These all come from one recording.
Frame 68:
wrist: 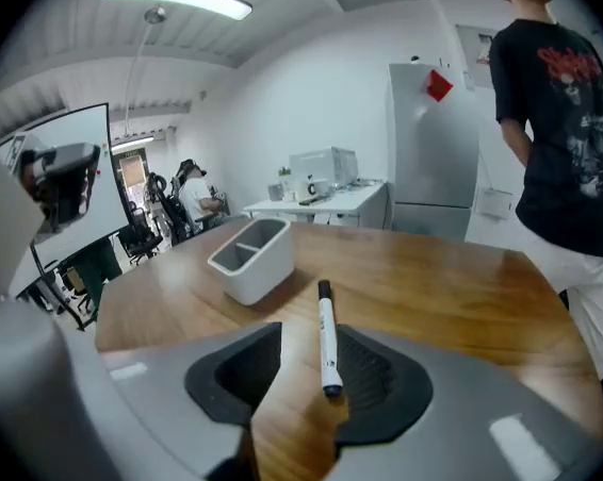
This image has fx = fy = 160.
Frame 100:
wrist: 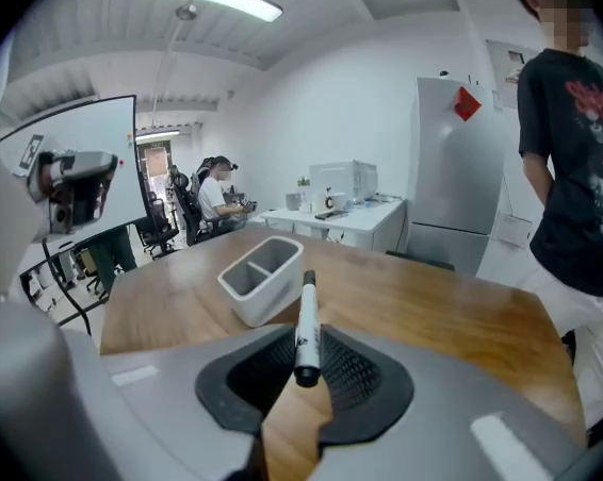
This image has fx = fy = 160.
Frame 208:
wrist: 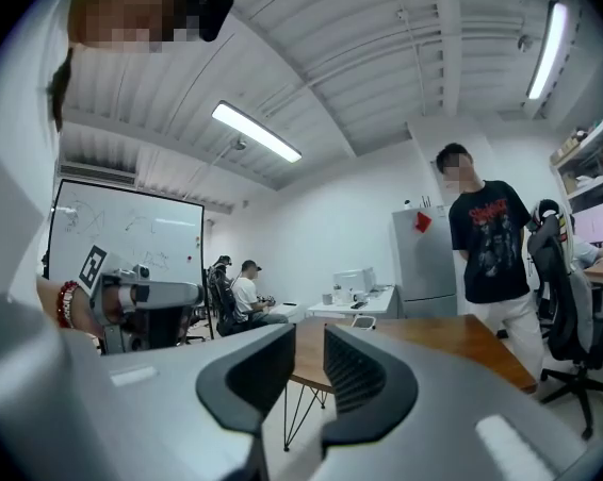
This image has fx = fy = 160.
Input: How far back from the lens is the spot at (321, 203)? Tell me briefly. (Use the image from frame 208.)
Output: 2.663 m from the camera.
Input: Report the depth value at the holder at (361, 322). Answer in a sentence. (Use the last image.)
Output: The depth is 0.676 m.
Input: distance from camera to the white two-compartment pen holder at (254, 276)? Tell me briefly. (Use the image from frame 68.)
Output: Estimated at 0.208 m.
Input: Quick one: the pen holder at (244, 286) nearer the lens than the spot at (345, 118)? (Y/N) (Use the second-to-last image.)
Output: Y
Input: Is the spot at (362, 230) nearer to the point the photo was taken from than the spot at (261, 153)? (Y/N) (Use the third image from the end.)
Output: Y
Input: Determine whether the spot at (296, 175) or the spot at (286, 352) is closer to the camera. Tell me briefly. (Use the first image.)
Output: Looks like the spot at (286, 352).
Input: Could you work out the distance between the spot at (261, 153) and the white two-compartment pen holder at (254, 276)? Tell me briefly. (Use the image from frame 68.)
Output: ~2.354 m
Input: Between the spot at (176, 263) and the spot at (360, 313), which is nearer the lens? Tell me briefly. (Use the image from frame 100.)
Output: Looks like the spot at (360, 313).
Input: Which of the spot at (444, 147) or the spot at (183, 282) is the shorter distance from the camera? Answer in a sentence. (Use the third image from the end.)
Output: The spot at (183, 282) is the nearer one.
